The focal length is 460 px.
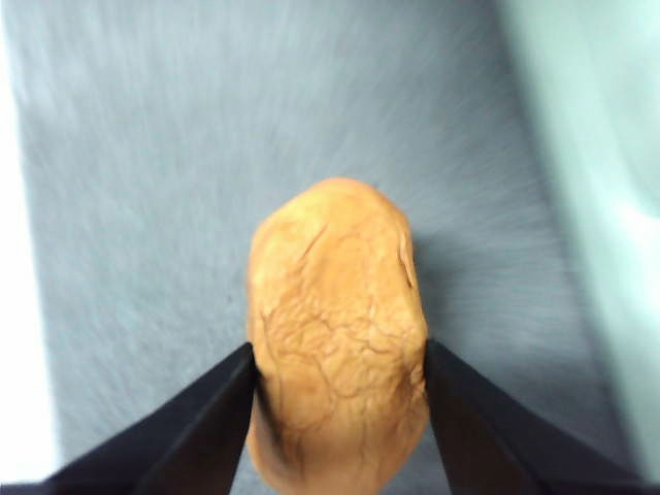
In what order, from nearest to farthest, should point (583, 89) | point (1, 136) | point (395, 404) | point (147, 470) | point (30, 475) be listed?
point (147, 470), point (395, 404), point (583, 89), point (30, 475), point (1, 136)

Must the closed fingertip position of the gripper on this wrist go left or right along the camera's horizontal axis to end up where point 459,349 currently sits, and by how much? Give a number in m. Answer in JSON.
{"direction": "right", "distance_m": 0.048}

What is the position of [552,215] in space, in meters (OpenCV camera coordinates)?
(0.092, -0.013, 0.200)

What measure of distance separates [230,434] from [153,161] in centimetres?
14.1

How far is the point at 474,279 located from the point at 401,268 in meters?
0.085

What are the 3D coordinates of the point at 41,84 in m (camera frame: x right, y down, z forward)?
(-0.133, -0.073, 0.209)

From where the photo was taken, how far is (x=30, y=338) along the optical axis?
18.9 cm

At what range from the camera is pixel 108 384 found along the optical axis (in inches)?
7.32

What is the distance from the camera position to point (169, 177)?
0.202 meters

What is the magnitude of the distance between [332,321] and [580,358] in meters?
0.127

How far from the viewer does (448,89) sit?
0.689ft

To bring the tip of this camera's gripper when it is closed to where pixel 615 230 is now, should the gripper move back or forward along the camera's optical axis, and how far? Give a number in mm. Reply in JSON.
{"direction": "forward", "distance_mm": 23}

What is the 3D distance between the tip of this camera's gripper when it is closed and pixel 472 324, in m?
0.088

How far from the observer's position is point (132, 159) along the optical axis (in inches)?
8.00

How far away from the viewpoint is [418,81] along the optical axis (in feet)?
0.691

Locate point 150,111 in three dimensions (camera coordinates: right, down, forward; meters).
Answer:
(-0.083, -0.060, 0.207)

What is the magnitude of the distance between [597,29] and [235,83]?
0.469 ft

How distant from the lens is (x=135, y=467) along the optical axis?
2.77 inches

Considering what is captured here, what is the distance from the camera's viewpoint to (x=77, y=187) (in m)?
0.201

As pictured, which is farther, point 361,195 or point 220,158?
point 220,158

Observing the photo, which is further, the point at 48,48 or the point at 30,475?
the point at 48,48

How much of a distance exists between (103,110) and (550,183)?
0.198m

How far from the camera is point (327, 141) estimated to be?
0.675 ft

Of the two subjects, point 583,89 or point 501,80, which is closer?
point 583,89

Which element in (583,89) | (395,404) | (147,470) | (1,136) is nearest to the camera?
(147,470)

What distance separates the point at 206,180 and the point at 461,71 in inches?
4.88

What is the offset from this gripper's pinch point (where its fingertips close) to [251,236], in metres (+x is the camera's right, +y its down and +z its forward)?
(-0.038, -0.034, 0.074)
